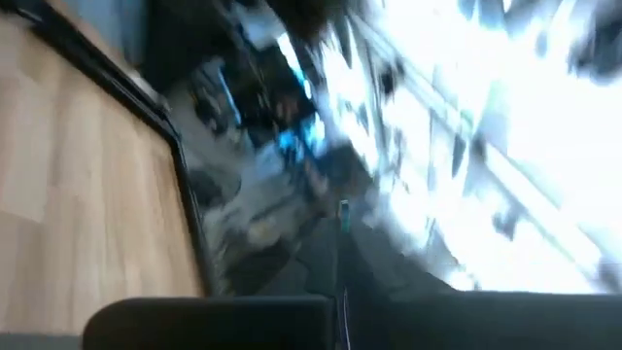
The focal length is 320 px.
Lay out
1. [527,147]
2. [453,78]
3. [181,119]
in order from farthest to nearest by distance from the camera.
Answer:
[181,119] → [453,78] → [527,147]

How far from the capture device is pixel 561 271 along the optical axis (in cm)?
240.1

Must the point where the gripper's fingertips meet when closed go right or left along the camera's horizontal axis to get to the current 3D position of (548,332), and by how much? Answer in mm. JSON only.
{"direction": "right", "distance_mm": 17}

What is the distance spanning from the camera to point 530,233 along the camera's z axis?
258.1 cm

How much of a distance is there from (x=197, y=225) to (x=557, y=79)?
247.7 cm

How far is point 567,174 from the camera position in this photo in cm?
213.1

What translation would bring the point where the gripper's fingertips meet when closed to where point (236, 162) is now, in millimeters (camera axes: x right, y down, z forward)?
(-943, -210, 4017)

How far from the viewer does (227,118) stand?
14.099 feet

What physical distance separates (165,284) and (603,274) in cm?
280.9

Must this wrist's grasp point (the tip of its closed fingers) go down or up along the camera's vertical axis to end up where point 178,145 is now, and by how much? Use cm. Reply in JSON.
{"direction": "up", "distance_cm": 8.7}

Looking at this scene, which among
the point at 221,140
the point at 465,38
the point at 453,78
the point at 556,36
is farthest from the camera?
the point at 221,140

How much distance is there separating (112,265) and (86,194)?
3.58 inches

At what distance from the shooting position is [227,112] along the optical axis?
14.161ft

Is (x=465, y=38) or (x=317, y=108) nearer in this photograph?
(x=465, y=38)

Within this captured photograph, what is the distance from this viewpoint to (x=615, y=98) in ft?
5.894

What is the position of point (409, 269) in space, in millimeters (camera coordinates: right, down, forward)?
(22, 20, 68)

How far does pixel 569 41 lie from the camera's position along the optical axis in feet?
6.385

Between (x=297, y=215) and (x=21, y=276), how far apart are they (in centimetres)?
317.0

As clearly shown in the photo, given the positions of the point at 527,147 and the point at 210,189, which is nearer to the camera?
the point at 210,189

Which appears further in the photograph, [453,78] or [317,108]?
[317,108]

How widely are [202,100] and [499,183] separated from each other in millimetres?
3706

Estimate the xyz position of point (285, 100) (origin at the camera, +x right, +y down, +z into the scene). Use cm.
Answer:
(-31.2, -105.1, 431.6)

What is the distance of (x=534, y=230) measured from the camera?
8.340 feet

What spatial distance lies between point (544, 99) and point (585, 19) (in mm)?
497

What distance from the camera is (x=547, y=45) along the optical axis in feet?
6.740

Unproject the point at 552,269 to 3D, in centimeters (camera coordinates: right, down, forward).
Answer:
(192.2, 72.4, 245.3)

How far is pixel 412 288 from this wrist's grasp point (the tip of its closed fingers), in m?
0.050
